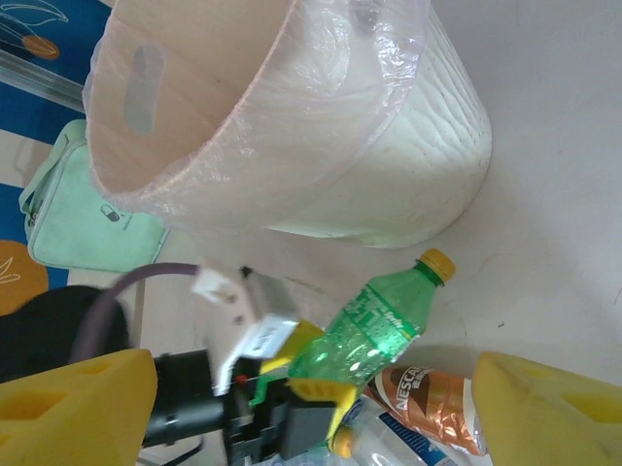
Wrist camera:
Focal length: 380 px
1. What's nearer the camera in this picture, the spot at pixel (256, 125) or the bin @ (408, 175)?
The closer one is the spot at pixel (256, 125).
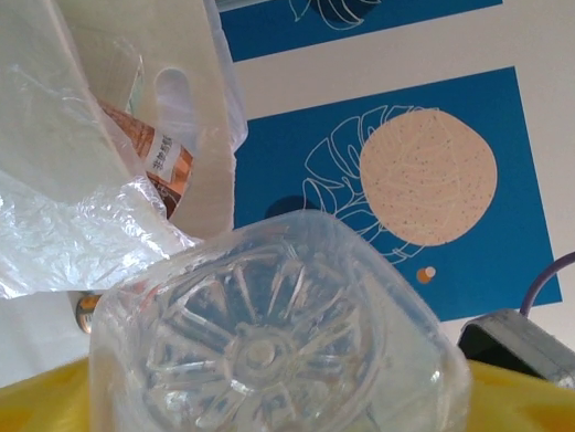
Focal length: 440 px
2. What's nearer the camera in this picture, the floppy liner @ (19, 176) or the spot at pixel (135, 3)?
The closer one is the floppy liner @ (19, 176).
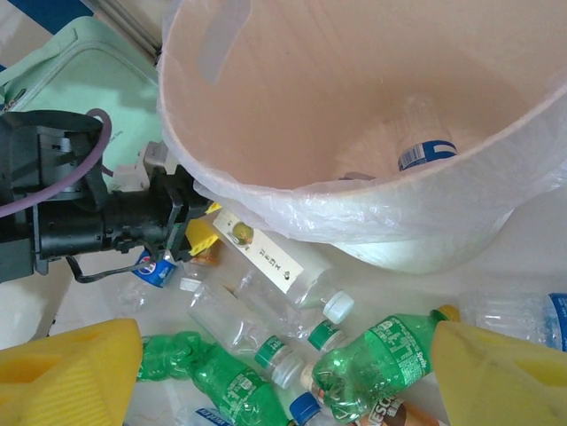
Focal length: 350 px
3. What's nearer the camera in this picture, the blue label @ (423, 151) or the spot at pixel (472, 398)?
The closer one is the spot at pixel (472, 398).
